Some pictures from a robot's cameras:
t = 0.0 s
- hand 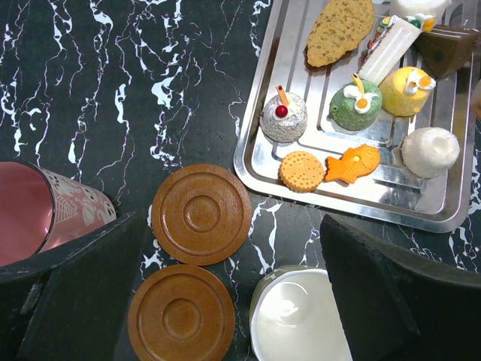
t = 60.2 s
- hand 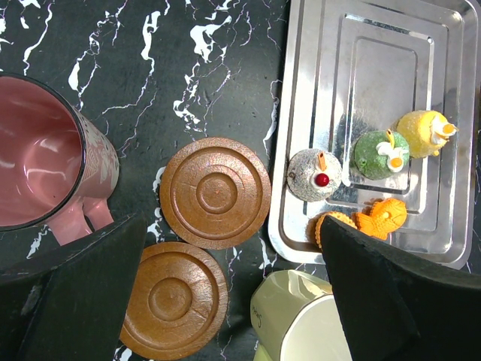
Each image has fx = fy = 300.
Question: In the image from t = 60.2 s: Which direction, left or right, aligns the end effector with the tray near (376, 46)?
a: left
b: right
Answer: b

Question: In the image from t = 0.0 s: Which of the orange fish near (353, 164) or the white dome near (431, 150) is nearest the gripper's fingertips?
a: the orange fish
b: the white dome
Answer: a

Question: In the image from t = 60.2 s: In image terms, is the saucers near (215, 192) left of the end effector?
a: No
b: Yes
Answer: b

